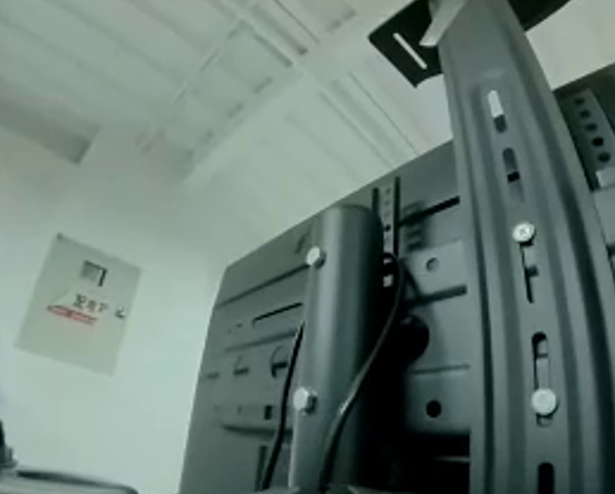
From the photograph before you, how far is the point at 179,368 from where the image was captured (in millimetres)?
1824

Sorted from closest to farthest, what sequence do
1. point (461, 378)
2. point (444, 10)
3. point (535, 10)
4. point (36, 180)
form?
point (461, 378) < point (444, 10) < point (535, 10) < point (36, 180)

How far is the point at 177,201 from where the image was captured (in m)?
2.200

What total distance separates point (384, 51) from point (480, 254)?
0.374 m

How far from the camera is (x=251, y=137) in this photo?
1.828 metres

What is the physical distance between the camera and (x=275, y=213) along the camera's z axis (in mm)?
2644

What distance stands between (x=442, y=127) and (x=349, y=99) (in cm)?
51.0

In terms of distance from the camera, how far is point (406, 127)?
1.860 meters

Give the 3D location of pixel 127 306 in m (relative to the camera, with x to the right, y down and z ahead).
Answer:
(-0.936, 0.285, 1.742)

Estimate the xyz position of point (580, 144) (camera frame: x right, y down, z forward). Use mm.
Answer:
(199, -83, 227)

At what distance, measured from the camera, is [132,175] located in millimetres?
2042

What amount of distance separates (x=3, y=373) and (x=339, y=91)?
198.0 centimetres

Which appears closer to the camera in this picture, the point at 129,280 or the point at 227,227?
the point at 129,280

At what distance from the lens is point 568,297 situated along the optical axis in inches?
5.55

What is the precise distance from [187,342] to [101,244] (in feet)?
2.295

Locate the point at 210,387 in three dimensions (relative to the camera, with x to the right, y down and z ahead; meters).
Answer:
(-0.165, 0.232, 0.562)

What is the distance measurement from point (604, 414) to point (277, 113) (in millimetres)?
1748

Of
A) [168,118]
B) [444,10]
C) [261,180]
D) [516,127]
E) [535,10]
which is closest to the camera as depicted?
[516,127]

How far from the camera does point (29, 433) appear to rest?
3.934ft

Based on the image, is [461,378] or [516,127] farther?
[516,127]

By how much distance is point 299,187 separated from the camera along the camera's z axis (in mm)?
2369

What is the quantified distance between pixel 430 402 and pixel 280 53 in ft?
5.703

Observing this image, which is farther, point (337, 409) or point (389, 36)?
point (389, 36)
